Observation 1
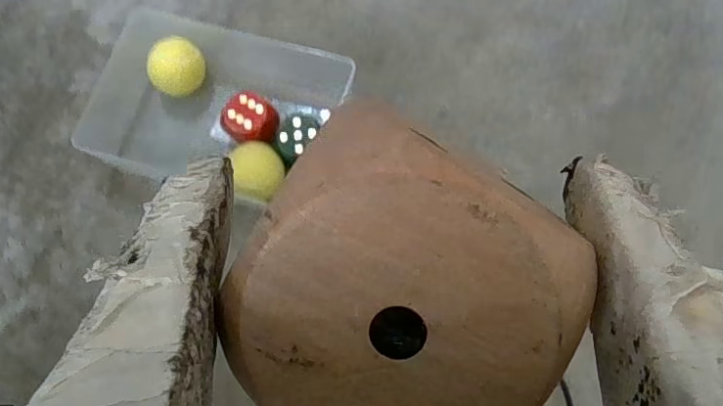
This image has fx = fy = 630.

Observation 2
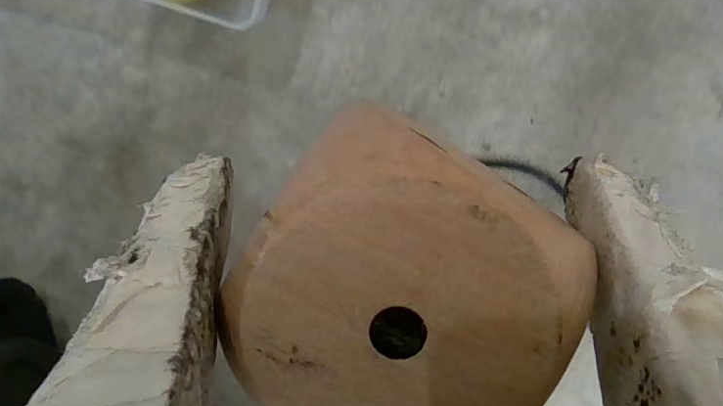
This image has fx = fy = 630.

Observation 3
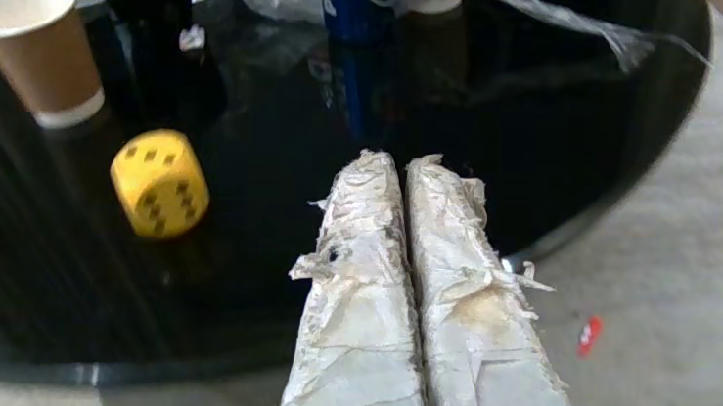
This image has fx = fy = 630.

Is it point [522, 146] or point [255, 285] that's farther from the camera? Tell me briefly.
Point [522, 146] is the more distant one.
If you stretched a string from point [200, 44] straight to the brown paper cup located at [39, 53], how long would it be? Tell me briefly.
I get 158 mm.
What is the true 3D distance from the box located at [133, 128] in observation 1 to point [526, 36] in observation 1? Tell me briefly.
It comes to 474 mm.
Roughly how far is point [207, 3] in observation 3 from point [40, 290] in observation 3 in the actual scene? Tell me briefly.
377 mm
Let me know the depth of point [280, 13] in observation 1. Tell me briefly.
It's about 776 mm away.
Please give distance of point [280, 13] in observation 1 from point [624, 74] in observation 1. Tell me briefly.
It comes to 410 mm.
